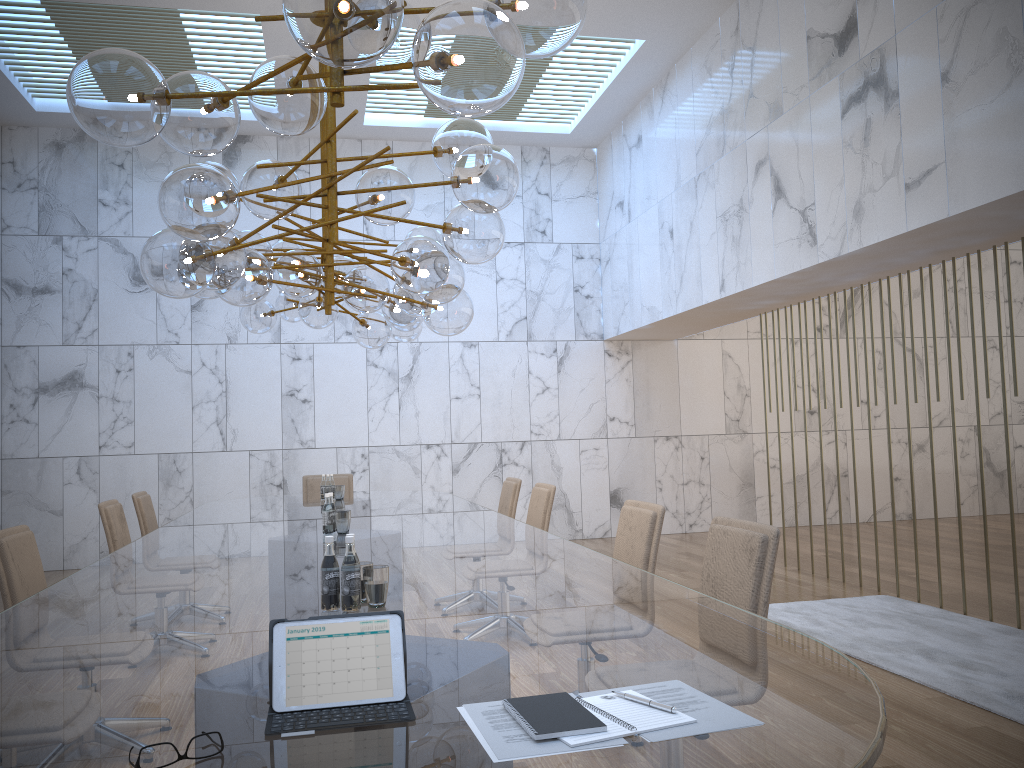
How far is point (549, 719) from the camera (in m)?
1.515
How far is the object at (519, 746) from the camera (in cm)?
151.0
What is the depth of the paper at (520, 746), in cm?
150.0
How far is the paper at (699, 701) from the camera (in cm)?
156.9
